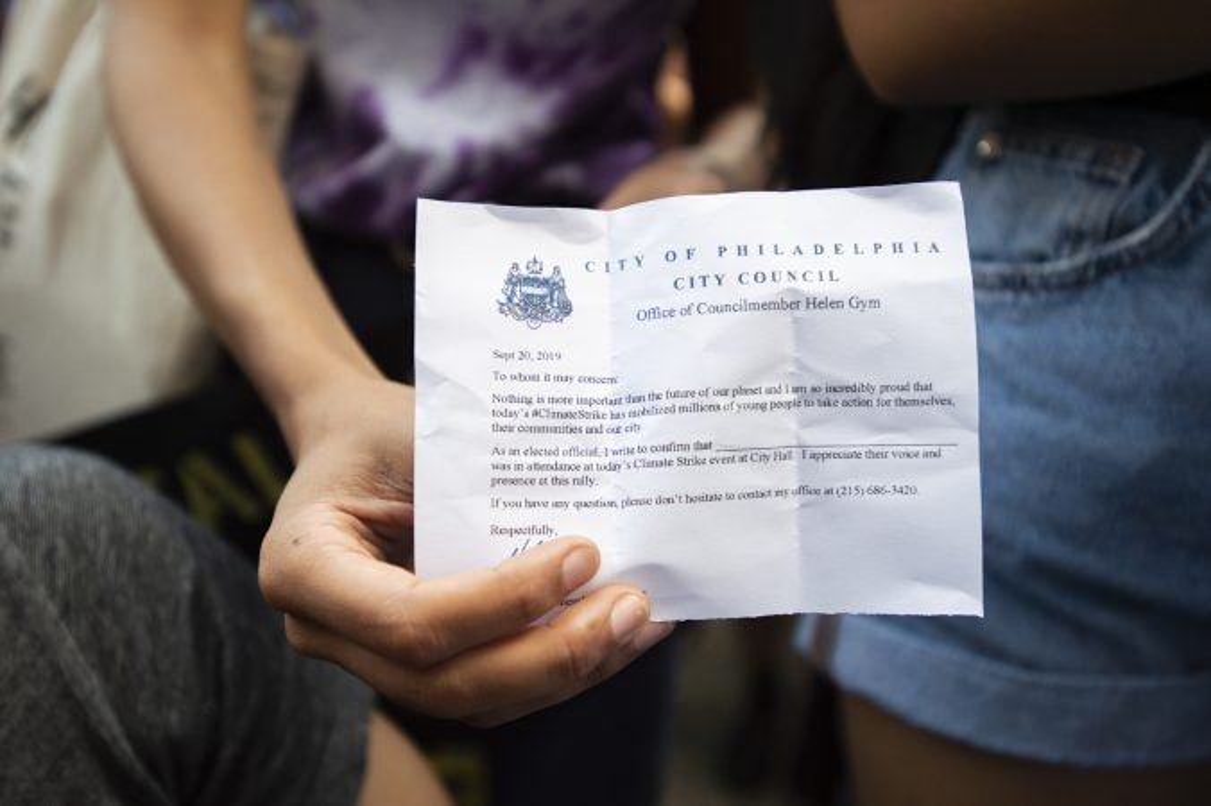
Q: how far away is the folded paper letter from the camera in this shot
Give it in inches. A rough figure will do.
A: 15in
Q: Which of the spot at pixel (x=805, y=70) and the spot at pixel (x=1036, y=233) is the camera farther from?
A: the spot at pixel (x=805, y=70)
Q: Is it the case that the spot at pixel (x=645, y=480) lies farther from the camera than the spot at pixel (x=1150, y=402)?
A: no
